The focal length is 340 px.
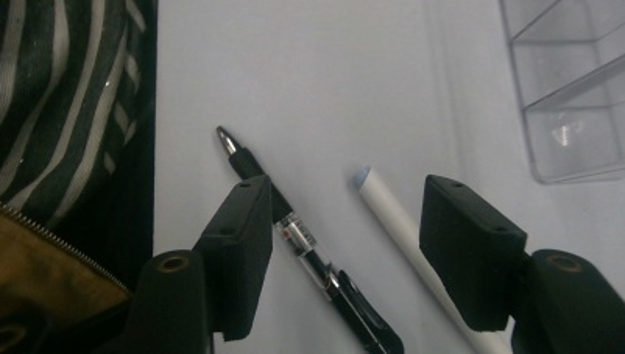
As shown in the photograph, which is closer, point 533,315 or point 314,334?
point 533,315

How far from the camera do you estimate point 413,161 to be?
0.18 m

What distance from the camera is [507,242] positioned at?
69 millimetres

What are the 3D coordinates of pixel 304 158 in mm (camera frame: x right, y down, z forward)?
(-4, -10, 174)

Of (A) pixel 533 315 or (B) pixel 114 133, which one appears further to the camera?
(B) pixel 114 133

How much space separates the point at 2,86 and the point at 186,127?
10.4 cm

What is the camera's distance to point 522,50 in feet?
0.64

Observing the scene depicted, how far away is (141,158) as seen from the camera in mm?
249

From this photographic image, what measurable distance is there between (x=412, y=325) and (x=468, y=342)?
0.03m

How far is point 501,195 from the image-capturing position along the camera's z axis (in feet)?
0.60

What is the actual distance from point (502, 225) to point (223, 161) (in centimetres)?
13.0

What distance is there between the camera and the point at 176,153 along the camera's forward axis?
166 millimetres

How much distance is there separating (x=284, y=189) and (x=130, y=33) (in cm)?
14.8

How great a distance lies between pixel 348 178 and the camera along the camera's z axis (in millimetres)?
175

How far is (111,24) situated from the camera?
0.671 feet

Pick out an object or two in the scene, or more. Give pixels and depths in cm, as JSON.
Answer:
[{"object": "black pen", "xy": [309, 256], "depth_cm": 15.8}, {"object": "white stick", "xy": [395, 219], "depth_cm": 16.2}]

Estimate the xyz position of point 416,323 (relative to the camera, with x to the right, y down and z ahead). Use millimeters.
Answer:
(52, 72, 166)

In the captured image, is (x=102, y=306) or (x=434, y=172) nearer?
(x=434, y=172)
